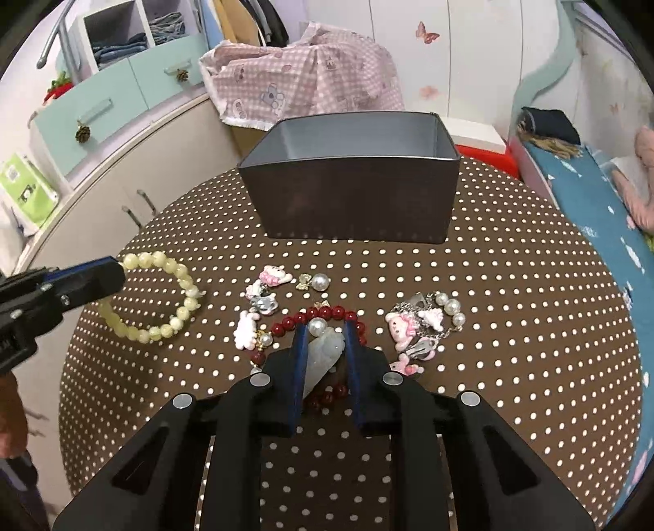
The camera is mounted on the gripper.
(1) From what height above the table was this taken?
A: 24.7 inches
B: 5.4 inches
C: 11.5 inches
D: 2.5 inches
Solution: B
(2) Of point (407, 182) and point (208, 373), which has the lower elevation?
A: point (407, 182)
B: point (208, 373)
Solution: B
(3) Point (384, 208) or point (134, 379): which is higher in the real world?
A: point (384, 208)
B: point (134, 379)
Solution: A
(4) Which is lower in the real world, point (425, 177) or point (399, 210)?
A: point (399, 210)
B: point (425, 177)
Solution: A
